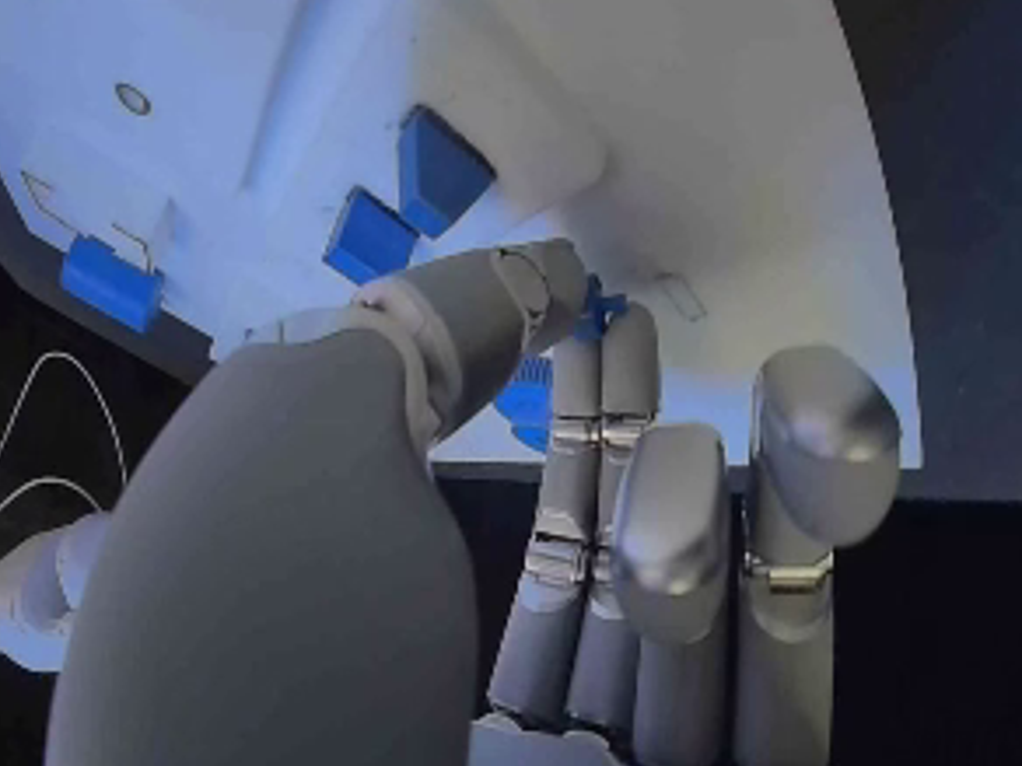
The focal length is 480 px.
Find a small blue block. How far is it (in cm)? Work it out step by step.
Pixel: (442, 173)
Endpoints: (400, 144), (464, 208)
Apparent size = √((464 - 400)² + (208 - 144)²) = 91 px
Real size ≈ 1.8 cm
Distance = focal length × real size / apparent size = 480 × 1.8 / 91 = 9.5 cm
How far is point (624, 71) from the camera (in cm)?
7.9
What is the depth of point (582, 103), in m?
0.088
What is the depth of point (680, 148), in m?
0.089
